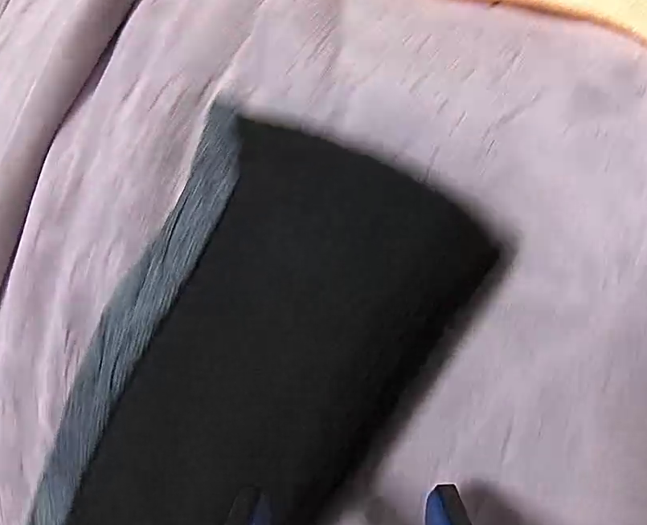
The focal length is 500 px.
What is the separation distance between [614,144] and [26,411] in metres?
0.324

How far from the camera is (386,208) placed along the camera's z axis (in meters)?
0.152

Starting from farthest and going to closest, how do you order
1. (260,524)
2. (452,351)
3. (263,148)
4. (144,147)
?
1. (144,147)
2. (263,148)
3. (452,351)
4. (260,524)

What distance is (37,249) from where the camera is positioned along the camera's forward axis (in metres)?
0.280

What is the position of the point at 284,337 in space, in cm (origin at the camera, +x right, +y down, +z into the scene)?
(-1.3, 2.4, 16.0)

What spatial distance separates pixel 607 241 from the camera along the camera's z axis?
0.114m

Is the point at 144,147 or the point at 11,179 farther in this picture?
the point at 11,179

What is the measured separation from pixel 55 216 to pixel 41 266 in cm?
3.2

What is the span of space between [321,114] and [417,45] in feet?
0.148

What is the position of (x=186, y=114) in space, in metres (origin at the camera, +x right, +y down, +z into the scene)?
(-0.065, -0.073, 0.226)

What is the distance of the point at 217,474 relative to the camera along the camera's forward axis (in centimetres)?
16.2

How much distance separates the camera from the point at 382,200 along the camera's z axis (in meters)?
0.154

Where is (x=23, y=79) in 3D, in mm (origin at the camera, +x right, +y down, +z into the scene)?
(-263, -178, 365)

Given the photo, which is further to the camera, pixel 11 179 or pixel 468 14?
pixel 11 179

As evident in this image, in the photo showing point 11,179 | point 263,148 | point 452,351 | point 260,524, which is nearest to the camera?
point 260,524

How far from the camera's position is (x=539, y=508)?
0.346ft

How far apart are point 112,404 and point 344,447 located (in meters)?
0.122

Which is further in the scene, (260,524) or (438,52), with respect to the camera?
(438,52)

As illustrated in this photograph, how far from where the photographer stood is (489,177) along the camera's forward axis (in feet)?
0.467

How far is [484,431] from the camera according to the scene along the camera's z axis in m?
0.120

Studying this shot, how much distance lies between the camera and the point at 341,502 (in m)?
0.139

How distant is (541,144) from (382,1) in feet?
0.315

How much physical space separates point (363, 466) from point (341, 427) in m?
0.014
